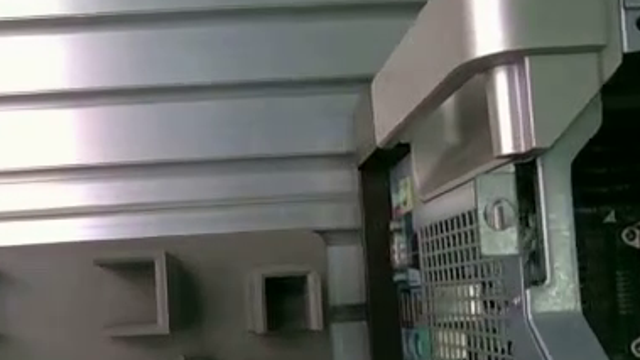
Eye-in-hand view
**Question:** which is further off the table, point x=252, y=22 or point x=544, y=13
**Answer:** point x=544, y=13

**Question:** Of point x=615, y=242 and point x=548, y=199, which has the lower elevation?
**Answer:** point x=615, y=242

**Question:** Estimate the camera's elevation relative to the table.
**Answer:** 14 inches

